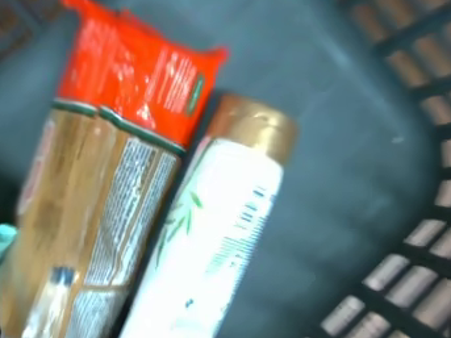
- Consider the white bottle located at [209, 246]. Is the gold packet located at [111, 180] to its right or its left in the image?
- Left
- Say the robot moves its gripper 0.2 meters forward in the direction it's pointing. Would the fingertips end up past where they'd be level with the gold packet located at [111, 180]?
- Yep
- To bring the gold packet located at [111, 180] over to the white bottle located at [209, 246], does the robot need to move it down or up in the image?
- Down
